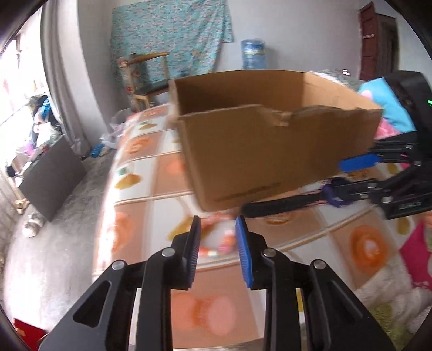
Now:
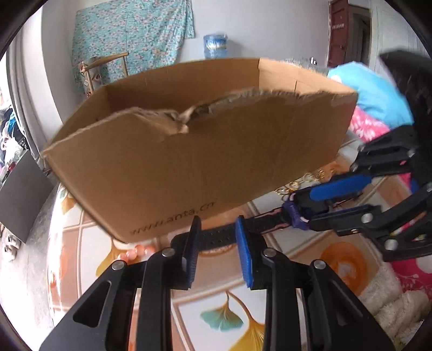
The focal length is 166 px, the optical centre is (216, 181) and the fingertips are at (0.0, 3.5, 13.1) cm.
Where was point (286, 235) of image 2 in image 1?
[325, 209]
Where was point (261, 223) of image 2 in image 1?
[307, 198]
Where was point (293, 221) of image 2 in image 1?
[330, 199]
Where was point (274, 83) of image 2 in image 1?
[318, 95]
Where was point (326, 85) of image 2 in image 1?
[360, 102]
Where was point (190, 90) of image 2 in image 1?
[250, 93]
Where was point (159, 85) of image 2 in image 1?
[222, 86]
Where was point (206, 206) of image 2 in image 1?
[273, 185]
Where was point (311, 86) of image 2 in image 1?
[348, 102]
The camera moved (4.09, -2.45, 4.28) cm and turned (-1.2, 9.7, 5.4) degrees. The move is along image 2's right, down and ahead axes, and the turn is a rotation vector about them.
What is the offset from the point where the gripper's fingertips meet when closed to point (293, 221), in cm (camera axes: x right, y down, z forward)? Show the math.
Same point in image 1: (330, 199)
Lens distortion: noticeable, but triangulation still works here
Without the rotation = (330, 199) rotated by (1.2, -9.7, -5.4) degrees = (293, 185)
Parallax in y = 185 - 221 = -36 px
Pixels from centre = 185 - 181 = 4 px
Depth = (focal length · move down - pixels from centre · move ahead) / parallax = (166 · (-2.45) - 4 · 4.28) / (-36) = (-406.7 - 17.12) / (-36) = -423.82 / (-36) = 11.8 cm
Right of the camera ≈ 6.1 cm
Down from the camera ≈ 3.1 cm
Offset = (right, down, depth) - fingertips = (6.1, 3.1, 11.8) - (0.0, 3.5, 13.1) = (6.1, -0.4, -1.3) cm
If I closed now, would that point be between the fingertips? no
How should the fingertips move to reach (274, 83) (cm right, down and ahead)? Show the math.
Same point in image 1: (318, 95)
Lens distortion: too large to triangulate
Estimated depth ≈ 25.0 cm
Right of the camera ≈ 10.6 cm
Down from the camera ≈ -17.9 cm
Offset = (right, down, depth) - fingertips = (10.6, -17.9, 25.0) - (0.0, 3.5, 13.1) = (10.6, -21.4, 11.9) cm
If I closed now, would that point be between the fingertips? no
